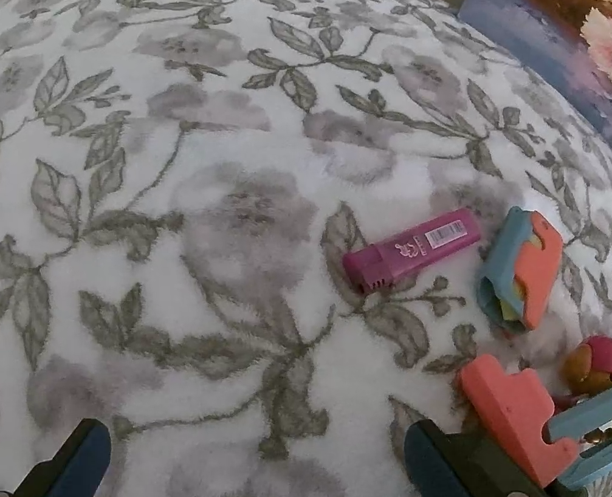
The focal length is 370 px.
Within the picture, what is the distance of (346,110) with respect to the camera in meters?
0.212

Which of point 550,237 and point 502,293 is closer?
point 502,293

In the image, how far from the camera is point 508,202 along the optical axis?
0.669ft

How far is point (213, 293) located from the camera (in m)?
0.150

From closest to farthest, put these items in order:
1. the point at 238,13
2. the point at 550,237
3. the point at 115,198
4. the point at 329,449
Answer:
the point at 329,449, the point at 115,198, the point at 550,237, the point at 238,13

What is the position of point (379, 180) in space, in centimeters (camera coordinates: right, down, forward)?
(3.8, -3.5, 18.7)

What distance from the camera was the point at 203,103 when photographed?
7.59 inches

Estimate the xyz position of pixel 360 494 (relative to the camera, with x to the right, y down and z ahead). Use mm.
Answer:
(25, 98, 127)

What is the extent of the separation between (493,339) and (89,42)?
319mm

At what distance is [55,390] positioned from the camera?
0.388 ft

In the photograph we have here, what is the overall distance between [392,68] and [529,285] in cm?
17.2

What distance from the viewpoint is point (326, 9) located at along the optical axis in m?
0.268

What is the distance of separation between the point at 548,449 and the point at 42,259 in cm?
24.1

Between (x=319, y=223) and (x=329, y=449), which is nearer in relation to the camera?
(x=329, y=449)

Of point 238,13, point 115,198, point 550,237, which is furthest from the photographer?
point 238,13

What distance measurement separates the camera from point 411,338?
0.526ft

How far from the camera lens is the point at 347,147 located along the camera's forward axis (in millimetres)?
188

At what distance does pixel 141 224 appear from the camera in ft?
0.512

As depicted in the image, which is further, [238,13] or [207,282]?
[238,13]

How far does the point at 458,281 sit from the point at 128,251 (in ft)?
0.517

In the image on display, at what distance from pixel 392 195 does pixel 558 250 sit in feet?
0.344

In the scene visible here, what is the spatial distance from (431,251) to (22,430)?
0.200 meters

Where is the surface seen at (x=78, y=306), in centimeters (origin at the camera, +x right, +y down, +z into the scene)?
(-9.6, 2.1, 13.5)
